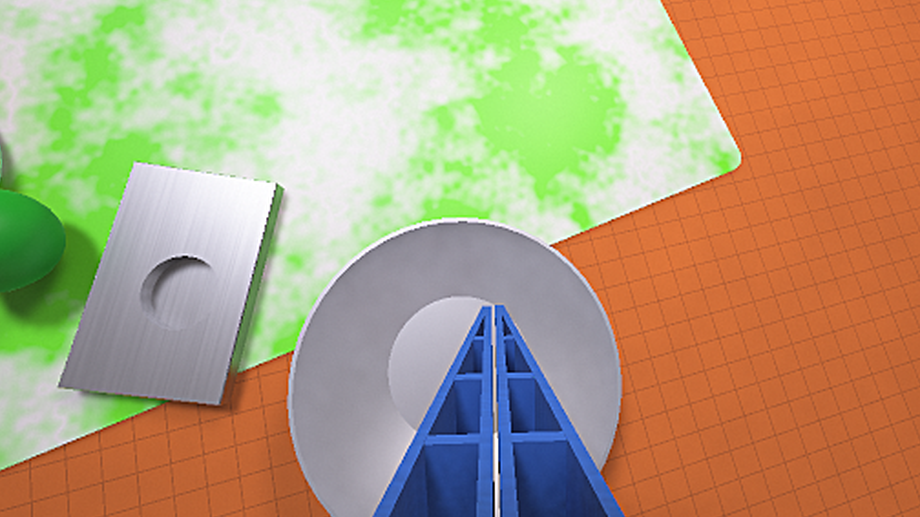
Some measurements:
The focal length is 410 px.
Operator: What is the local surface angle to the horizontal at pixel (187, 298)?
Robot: 0 deg
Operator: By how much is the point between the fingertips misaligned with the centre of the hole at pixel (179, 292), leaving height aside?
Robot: 13.4 centimetres
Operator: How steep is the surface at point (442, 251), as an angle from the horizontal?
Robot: 48 deg
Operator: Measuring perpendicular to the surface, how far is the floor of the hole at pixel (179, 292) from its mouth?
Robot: 0.8 centimetres
